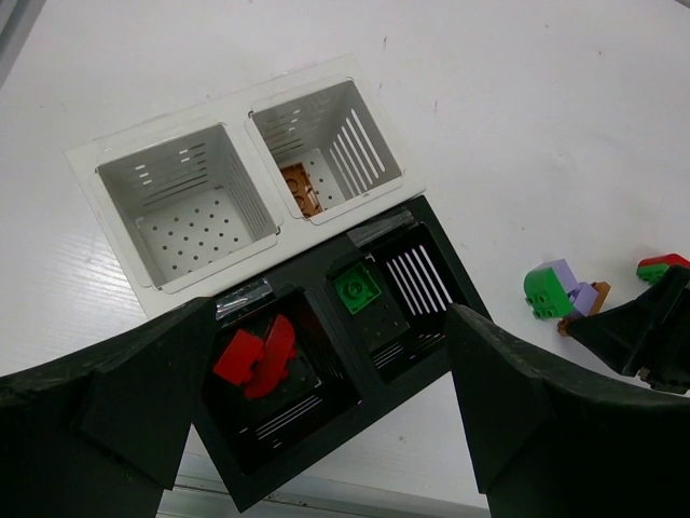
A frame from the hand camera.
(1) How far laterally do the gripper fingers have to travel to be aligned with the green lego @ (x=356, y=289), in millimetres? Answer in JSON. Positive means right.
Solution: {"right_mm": 14}
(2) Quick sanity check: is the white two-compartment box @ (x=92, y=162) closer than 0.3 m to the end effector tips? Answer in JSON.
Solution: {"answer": true}
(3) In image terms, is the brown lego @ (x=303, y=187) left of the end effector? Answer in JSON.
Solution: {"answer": true}
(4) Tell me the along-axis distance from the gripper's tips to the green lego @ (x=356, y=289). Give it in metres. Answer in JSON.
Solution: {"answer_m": 0.125}
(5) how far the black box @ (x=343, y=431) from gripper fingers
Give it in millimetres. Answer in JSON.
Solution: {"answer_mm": 120}
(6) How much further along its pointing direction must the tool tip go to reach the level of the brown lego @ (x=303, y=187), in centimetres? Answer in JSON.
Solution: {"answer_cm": 19.5}
